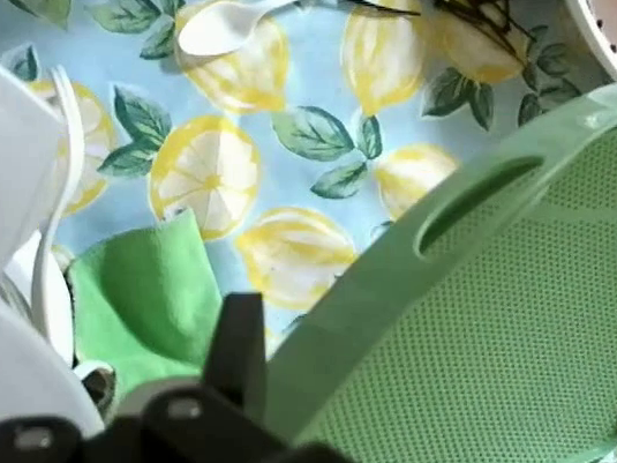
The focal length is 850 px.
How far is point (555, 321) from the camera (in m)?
0.334
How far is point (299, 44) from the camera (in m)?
0.551
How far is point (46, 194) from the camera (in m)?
0.206
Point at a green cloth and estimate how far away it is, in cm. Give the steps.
Position in the image: (147, 298)
Endpoints: (74, 334), (215, 285)
Span in the image = sqrt((215 - 74)^2 + (334 - 285)^2) = 149 px
Physical span: about 8.6 cm
Depth = focal length * physical span / span in the image = 850 * 8.6 / 149 = 49.1 cm
